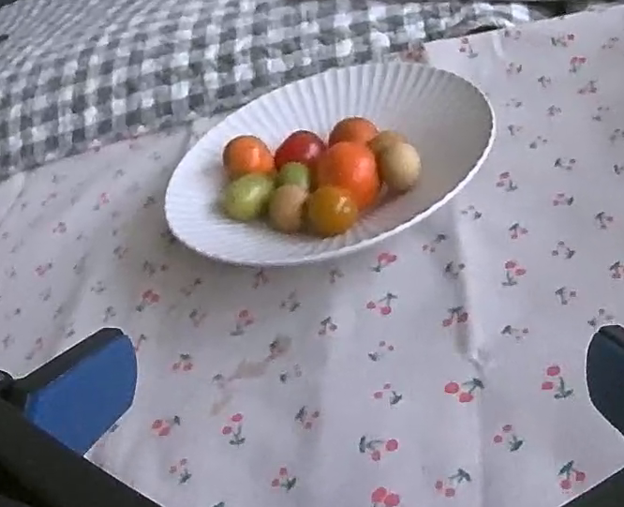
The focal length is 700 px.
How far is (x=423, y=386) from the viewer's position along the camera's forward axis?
31.5 cm

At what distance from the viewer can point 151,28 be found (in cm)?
65.0

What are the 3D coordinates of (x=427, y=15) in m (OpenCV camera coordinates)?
(0.095, -0.195, 0.548)

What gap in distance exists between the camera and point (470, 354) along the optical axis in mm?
320

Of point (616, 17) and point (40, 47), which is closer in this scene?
point (616, 17)

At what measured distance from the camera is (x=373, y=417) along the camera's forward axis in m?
0.310

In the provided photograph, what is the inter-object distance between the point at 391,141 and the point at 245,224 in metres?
0.102

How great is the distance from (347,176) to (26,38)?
1.944 ft

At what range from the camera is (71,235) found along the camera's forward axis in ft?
1.729

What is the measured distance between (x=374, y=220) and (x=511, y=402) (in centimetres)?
14.5

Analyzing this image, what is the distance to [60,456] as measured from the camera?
74 mm

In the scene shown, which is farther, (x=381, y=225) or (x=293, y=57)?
(x=293, y=57)

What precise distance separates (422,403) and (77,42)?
0.556 metres

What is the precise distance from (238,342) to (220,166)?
5.58 inches

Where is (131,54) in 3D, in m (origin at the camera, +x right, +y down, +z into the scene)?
(-0.173, -0.184, 0.628)

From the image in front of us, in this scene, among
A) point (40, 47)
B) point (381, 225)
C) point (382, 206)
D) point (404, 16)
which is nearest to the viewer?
point (381, 225)

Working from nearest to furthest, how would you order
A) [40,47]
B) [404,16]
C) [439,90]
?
[439,90], [404,16], [40,47]

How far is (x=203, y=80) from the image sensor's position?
0.592 metres

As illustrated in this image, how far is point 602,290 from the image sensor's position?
12.46 inches

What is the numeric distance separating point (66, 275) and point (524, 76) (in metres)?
0.363

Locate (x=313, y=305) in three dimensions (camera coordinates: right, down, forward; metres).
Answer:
(0.001, 0.029, 0.381)

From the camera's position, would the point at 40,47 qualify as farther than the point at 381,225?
Yes

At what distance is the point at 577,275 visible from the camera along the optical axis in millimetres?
331
